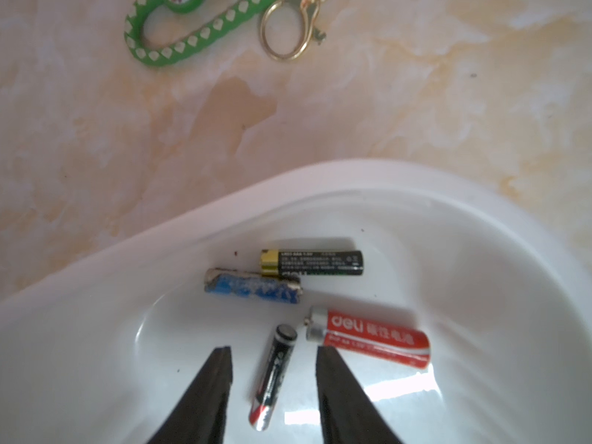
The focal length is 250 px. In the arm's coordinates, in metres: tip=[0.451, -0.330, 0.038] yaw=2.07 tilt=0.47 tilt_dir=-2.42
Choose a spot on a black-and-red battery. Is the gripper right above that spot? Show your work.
Black-and-red battery: at (272, 376)
Where the gripper would land: (276, 337)
Gap right in the image ≈ -0.002 m
Gap up in the image ≈ -0.017 m
Image right, in the arm's axes = (cos(yaw), sin(yaw)) = (cos(2.07), sin(2.07)) = (-0.479, 0.878)
Image up, in the arm's axes = (-sin(yaw), cos(yaw)) = (-0.878, -0.479)
Move = gap right * image right + gap up * image up = -0.002 * (-0.479, 0.878) + (-0.017) * (-0.878, -0.479) = (0.016, 0.006) m
Goal = tip + move = (0.451, -0.330) + (0.016, 0.006) = (0.467, -0.324) m
Length of the move = sqrt(0.016^2 + 0.006^2) = 0.017 m
Lined up (within 0.02 m)? 0.017 < 0.02, so yes
